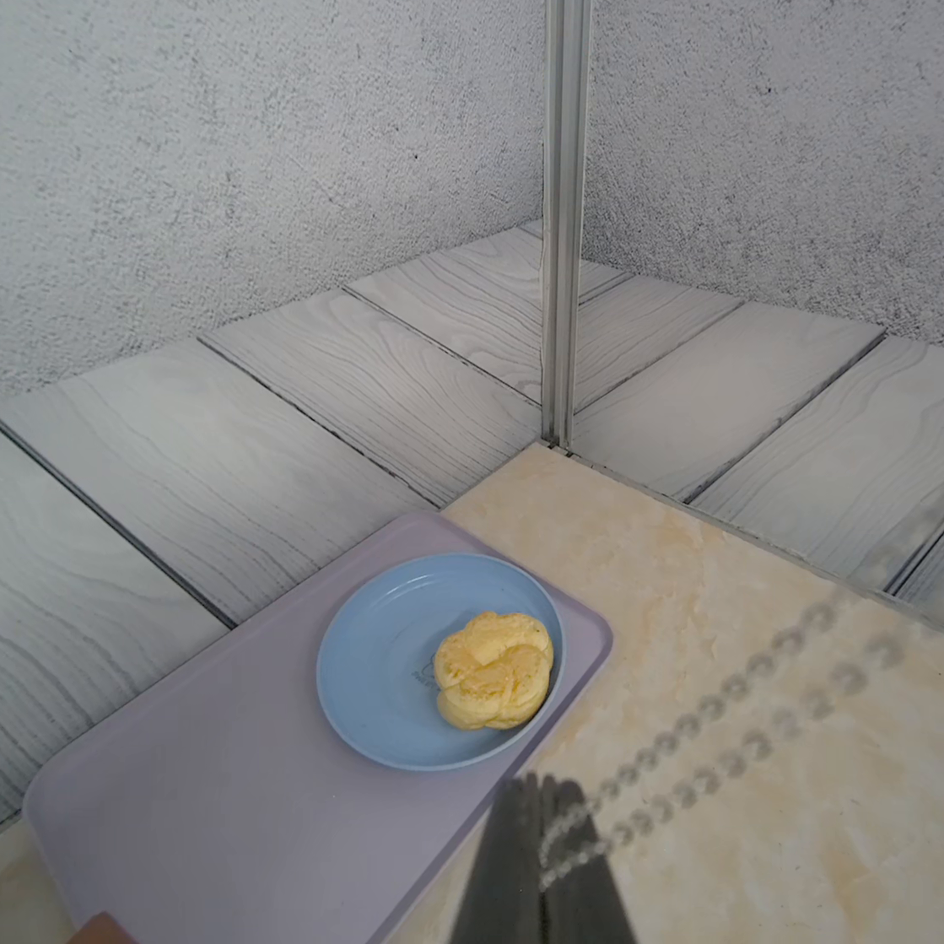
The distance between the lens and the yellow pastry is 43.2 cm.
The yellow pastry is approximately 8.6 cm in width.
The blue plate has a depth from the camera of 50.9 cm.
